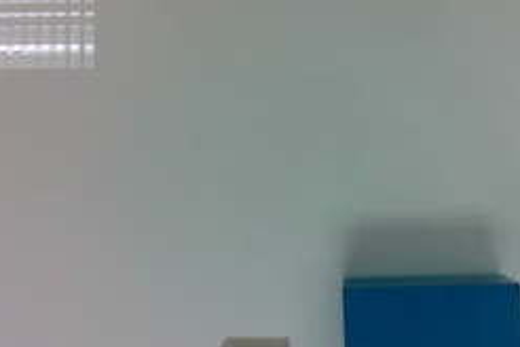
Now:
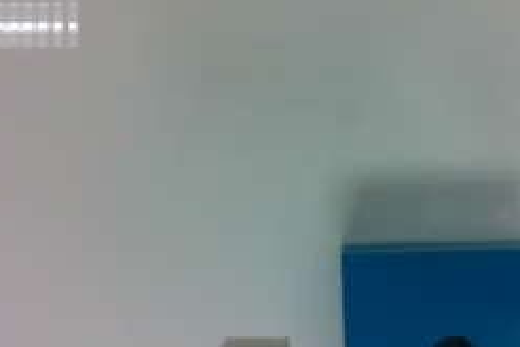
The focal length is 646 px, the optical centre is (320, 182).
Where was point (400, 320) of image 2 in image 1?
[390, 342]
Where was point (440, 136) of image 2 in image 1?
[425, 187]
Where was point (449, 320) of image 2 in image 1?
[430, 342]
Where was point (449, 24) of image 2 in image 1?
[431, 95]
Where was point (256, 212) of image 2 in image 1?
[273, 251]
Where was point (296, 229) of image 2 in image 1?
[306, 265]
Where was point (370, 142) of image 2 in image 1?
[367, 193]
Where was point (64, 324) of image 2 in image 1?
[114, 344]
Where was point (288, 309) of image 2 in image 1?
[299, 332]
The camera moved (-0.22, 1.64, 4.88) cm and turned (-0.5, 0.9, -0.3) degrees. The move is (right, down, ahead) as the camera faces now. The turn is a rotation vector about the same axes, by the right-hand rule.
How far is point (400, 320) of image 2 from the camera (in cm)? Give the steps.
Match in image 1: (390, 342)
Lens distortion: small
With the camera's turn undone = (390, 342) rotated by (0.5, -0.9, 0.3) degrees = (379, 336)
Shift in x = 379 − 400 = -21 px
Pixels from centre = 379 − 320 = 59 px
Depth = (focal length × move right − pixels from centre × move ahead) / shift = (646 × (-0.22) − 59 × 4.88) / (-21) = (-142.12 − 287.92) / (-21) = -430.04 / (-21) = 20.5 cm
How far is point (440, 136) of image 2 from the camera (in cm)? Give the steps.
Match in image 1: (425, 187)
Lens distortion: small
With the camera's turn undone = (425, 187) rotated by (0.5, -0.9, 0.3) degrees = (415, 182)
Shift in y = 182 − 136 = 46 px
Pixels from centre = 182 − 182 = 0 px
Depth = (focal length × move down − pixels from centre × move ahead) / shift = (646 × 1.64 − 0 × 4.88) / 46 = (1059.44 − 0) / 46 = 1059.44 / 46 = 23.0 cm
